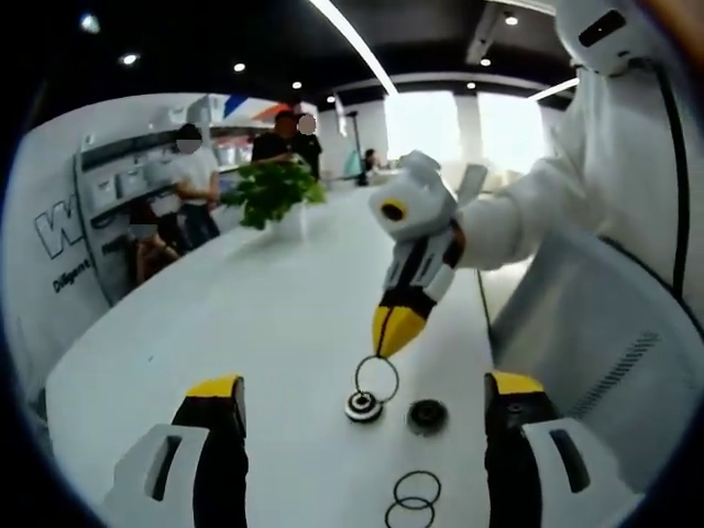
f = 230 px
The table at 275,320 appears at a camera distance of 40 centimetres.
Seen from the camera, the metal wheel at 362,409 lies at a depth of 21 centimetres.
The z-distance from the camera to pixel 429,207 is 20 centimetres.
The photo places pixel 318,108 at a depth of 421 centimetres.
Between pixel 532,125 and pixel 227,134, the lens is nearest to pixel 227,134.
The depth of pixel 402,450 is 18 centimetres.
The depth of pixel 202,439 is 5 centimetres.
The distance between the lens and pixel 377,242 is 69 centimetres.
